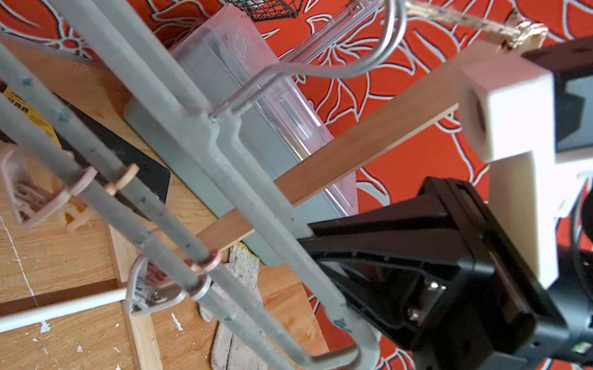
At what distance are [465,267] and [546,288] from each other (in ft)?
0.121

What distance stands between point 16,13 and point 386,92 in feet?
2.182

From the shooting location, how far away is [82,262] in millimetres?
385

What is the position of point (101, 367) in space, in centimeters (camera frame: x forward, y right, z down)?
(35.6, -22.0, 19.3)

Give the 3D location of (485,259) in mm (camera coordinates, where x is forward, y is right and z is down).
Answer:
(166, 83, 32)

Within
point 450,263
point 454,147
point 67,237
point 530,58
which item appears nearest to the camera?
point 530,58

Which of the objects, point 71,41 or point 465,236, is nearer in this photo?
point 465,236

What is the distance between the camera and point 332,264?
0.631ft

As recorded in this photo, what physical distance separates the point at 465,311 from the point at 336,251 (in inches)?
2.54

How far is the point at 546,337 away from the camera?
14.6cm

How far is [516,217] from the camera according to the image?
0.171 meters

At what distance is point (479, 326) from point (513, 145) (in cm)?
7.7

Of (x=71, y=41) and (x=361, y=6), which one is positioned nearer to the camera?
(x=71, y=41)

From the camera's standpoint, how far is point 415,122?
0.249 meters

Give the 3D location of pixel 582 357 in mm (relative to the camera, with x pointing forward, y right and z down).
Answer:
(185, 136, 79)

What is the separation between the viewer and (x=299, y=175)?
289 mm

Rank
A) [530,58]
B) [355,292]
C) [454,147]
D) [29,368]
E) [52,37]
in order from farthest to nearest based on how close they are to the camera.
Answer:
[454,147] → [52,37] → [29,368] → [355,292] → [530,58]

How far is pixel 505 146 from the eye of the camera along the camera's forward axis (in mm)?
144

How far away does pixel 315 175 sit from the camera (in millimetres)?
282

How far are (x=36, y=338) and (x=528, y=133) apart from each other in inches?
16.69

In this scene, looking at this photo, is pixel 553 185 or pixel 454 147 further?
pixel 454 147

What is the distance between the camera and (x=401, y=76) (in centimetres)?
75.9

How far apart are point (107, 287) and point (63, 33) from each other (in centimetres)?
37.3
